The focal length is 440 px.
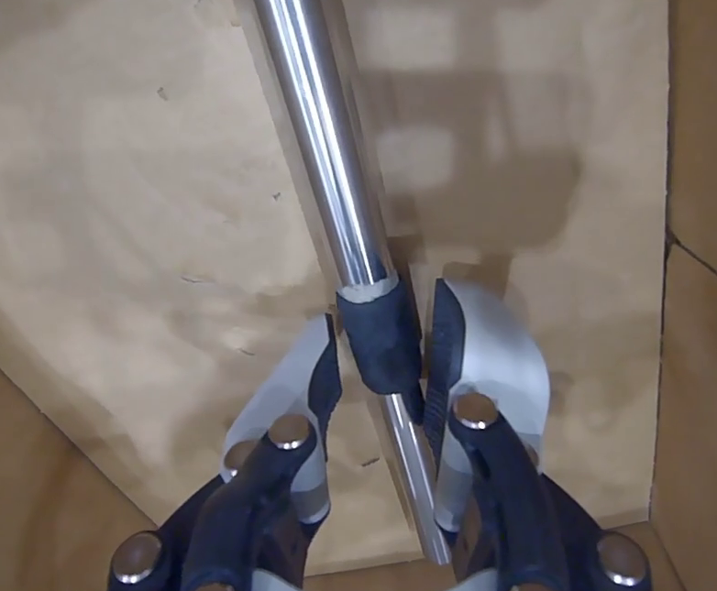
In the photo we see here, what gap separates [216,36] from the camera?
0.098 meters

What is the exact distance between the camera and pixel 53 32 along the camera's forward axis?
9.9cm

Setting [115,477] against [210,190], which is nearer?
[210,190]

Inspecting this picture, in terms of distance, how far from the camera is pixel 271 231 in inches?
4.83

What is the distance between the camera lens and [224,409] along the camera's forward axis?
0.529 ft

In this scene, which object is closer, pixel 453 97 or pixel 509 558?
pixel 509 558

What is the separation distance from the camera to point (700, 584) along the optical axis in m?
0.144

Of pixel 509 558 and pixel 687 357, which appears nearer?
pixel 509 558

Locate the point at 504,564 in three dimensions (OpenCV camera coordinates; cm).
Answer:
(2.0, 3.9, 6.0)

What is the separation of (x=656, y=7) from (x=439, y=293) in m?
0.083

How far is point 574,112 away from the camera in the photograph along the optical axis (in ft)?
0.327

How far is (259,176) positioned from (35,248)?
2.76 inches

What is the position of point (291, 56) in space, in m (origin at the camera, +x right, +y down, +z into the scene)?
(-0.014, -0.046, 0.087)

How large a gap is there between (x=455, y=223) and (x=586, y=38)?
0.052m

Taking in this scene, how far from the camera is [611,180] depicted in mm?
107

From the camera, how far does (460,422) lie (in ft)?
0.275

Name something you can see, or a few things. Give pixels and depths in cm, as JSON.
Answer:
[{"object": "bare box floor", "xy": [95, 134], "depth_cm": 11.2}, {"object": "shiny metal rod", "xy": [298, 68], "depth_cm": 8.7}]

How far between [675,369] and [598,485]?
0.074 metres
